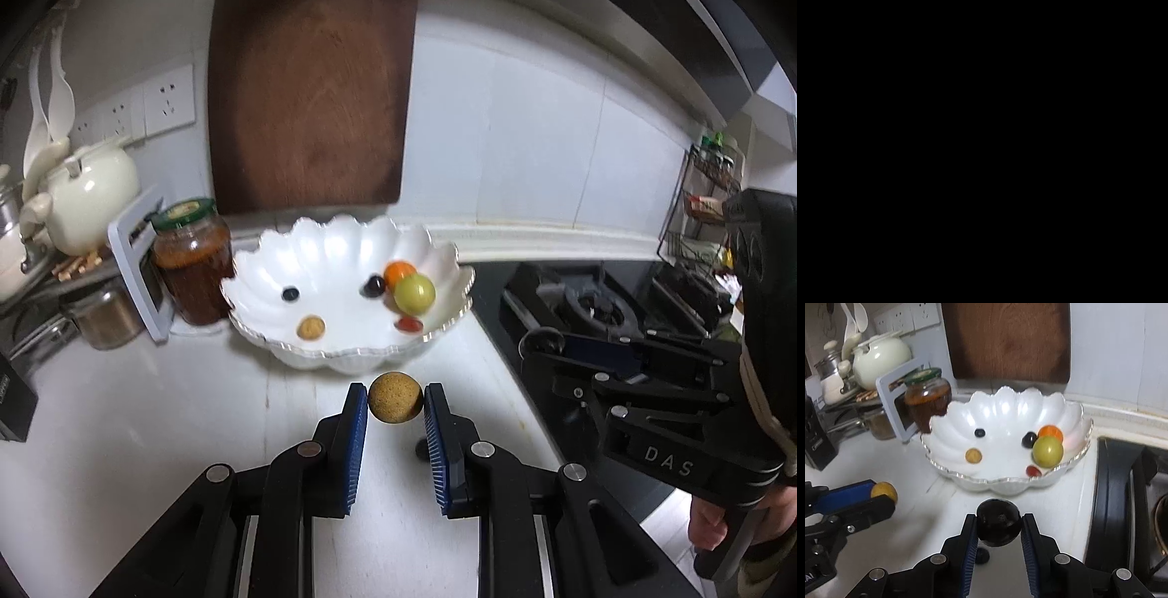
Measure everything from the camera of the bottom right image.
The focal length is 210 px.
Query: How far apart, point to point, are the blueberry near column 981, row 555 and the bowl near column 1006, row 485 in mm? Digits only.
Result: 88
Query: I'd like to know the distance between the spot at pixel column 886, row 307 and the spot at pixel column 1156, row 422. [mm] Digits only.
Result: 742
Query: What's the camera's distance to the blueberry near column 981, row 555 in mm? Digits only.
Result: 217
Query: Does the camera see the spot at pixel column 1045, row 546 at a greater distance than the spot at pixel column 1100, row 423? True or false?
Result: false
